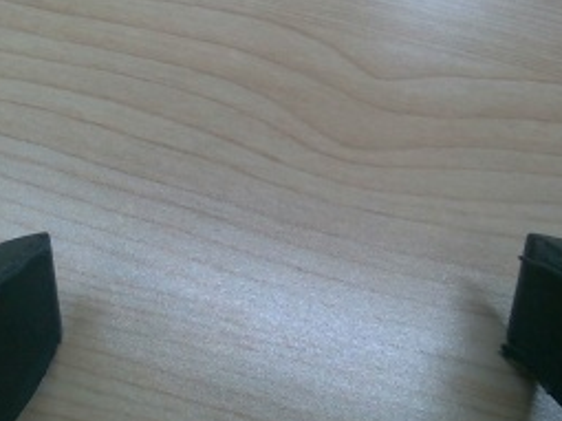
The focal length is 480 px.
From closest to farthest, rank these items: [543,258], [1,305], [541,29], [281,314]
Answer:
1. [1,305]
2. [543,258]
3. [281,314]
4. [541,29]

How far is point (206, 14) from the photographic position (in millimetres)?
142

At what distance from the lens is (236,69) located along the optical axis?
0.133 meters

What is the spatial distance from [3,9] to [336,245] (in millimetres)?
120

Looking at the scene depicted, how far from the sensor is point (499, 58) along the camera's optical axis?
0.142 meters

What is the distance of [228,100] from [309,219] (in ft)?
0.132

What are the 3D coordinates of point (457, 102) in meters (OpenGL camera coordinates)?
(0.047, 0.029, -0.133)

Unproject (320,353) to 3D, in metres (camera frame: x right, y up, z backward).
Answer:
(0.008, -0.030, -0.099)

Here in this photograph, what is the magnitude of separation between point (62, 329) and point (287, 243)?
0.052 metres

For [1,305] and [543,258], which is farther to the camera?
[543,258]

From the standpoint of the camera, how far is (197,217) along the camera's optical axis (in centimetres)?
11.1

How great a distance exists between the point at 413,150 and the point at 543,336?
56mm

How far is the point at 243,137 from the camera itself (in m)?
0.122

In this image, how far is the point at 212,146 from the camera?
0.395ft

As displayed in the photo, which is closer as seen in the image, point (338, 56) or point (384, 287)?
point (384, 287)

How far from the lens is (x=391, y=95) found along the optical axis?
13.2 centimetres

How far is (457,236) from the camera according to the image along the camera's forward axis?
114 millimetres

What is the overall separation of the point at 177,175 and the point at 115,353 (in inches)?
1.73

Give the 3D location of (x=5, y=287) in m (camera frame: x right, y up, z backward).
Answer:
(-0.038, -0.011, -0.062)

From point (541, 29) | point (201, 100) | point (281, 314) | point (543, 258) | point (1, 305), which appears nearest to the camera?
point (1, 305)

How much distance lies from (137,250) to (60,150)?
35 millimetres

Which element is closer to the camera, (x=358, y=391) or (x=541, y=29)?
(x=358, y=391)

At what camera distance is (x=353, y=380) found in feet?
0.320
